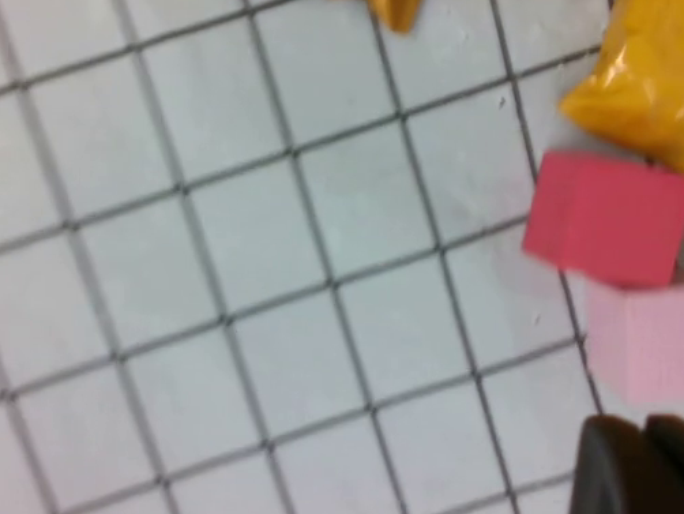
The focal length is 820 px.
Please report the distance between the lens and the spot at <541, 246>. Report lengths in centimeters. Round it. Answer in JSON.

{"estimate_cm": 28}

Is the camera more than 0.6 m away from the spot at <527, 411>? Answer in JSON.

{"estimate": false}

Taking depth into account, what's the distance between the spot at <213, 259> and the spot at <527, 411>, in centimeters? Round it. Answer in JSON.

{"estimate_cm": 13}

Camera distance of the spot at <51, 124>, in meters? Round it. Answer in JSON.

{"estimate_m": 0.28}

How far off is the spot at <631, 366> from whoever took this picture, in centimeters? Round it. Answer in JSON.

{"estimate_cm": 28}

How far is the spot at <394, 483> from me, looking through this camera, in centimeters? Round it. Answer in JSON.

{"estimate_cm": 32}

